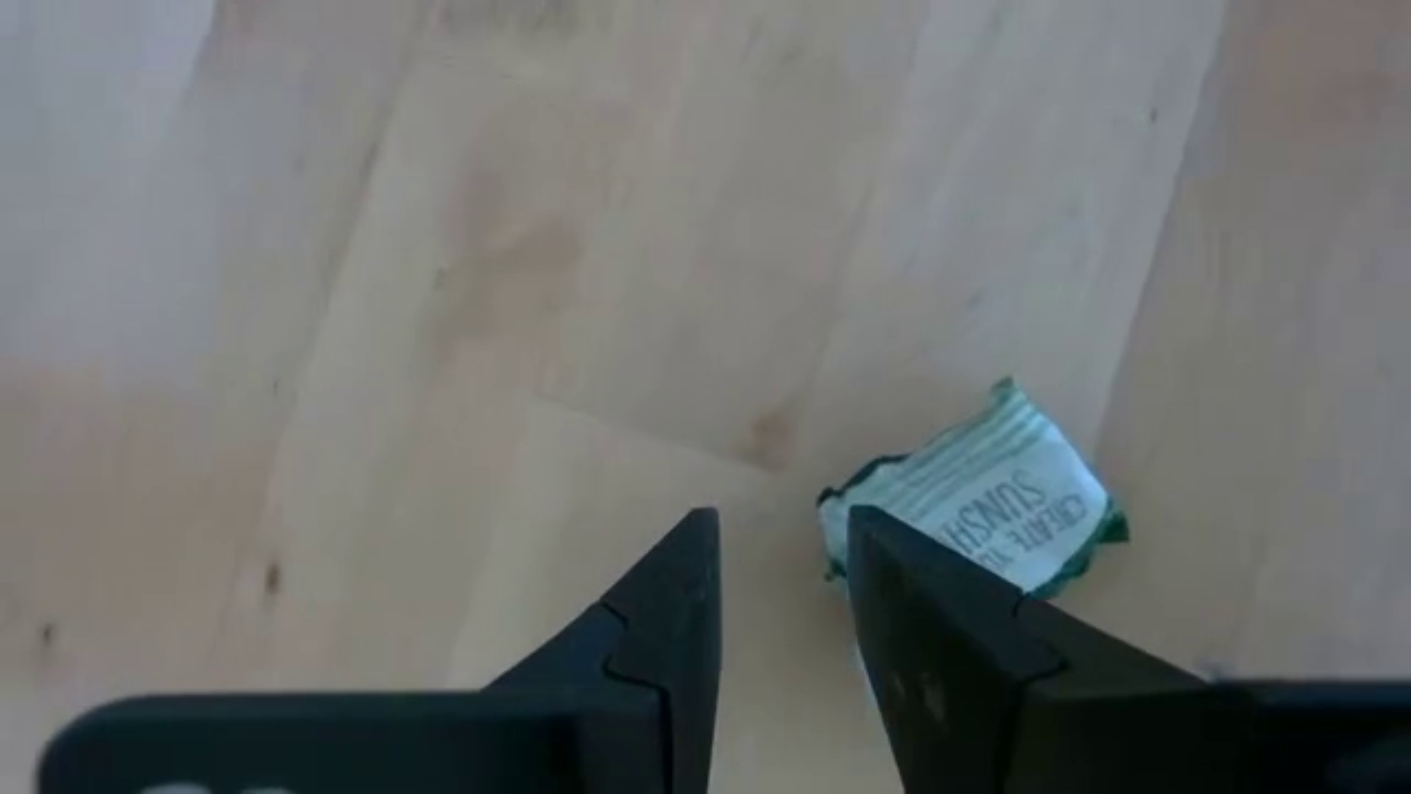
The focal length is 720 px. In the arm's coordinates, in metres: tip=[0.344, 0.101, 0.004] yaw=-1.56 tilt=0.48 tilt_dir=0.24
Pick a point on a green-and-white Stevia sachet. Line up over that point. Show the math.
Green-and-white Stevia sachet: at (997, 488)
Going straight down, the gripper lands at: (778, 526)
Offset right in the image ≈ 0.033 m
Offset up in the image ≈ 0.006 m
Image right, in the arm's axes = (cos(yaw), sin(yaw)) = (cos(-1.56), sin(-1.56)) = (0.011, -1.000)
Image up, in the arm's axes = (-sin(yaw), cos(yaw)) = (1.000, 0.011)
Move = offset right × image right + offset up × image up = 0.033 × (0.011, -1.000) + 0.006 × (1.000, 0.011) = (0.006, -0.033) m
Goal = tip + move = (0.344, 0.101) + (0.006, -0.033) = (0.350, 0.068) m
Length of the move = √(0.006² + (-0.033)²) = 0.034 m
Lined up before moving (within 0.02 m)? 0.034 ≥ 0.02, so no
